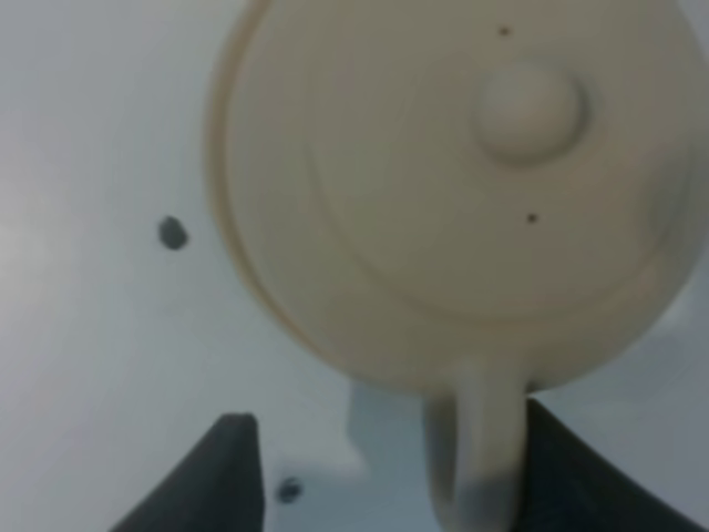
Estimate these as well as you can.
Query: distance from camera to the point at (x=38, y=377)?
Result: 169mm
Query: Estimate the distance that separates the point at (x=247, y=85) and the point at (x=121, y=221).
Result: 45mm
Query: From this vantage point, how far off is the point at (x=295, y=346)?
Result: 172mm
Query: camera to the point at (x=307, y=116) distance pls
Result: 163mm
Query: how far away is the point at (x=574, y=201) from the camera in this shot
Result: 165mm
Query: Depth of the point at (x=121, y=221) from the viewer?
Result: 167mm
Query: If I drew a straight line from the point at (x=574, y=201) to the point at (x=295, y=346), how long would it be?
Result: 78mm
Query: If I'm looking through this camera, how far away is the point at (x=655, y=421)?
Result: 181mm
